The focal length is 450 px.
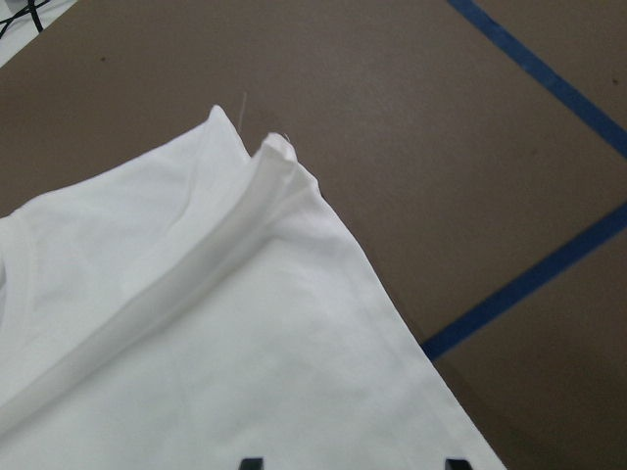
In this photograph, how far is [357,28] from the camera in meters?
0.292

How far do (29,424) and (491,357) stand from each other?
28.0cm

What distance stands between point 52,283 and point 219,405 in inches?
6.22

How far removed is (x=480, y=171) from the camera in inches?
9.51

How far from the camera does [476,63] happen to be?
0.852ft

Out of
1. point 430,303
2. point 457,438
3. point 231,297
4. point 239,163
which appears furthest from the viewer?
point 239,163

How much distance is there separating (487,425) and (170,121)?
269 millimetres

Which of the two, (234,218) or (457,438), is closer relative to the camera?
(457,438)

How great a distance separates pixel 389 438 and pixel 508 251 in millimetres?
108

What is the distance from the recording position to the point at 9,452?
11.17 inches

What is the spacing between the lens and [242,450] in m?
0.230

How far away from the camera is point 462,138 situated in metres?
0.250

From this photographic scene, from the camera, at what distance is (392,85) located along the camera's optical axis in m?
0.273

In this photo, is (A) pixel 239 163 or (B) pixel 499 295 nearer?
(B) pixel 499 295

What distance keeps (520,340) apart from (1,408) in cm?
32.0

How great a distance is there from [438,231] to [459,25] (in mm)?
128

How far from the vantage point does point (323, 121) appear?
280 millimetres

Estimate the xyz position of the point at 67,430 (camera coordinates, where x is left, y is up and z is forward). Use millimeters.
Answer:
(150, -120, 274)

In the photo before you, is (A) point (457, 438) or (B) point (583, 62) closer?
(A) point (457, 438)

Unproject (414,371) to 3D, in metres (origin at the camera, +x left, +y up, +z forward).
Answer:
(-0.049, -0.068, 0.222)

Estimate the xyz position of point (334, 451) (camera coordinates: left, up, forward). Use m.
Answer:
(-0.010, -0.106, 0.219)

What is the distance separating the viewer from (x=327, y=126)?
0.278m

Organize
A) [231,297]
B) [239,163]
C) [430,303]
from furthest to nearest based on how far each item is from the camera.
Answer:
[239,163] → [231,297] → [430,303]
